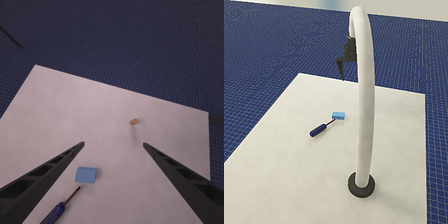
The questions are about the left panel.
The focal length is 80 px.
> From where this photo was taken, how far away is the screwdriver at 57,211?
0.193 m
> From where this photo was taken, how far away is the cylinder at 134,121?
0.238 m
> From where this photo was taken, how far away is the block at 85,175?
0.217 m
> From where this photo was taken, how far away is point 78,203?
0.217 m
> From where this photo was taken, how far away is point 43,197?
0.217 m
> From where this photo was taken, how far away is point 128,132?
0.269 m
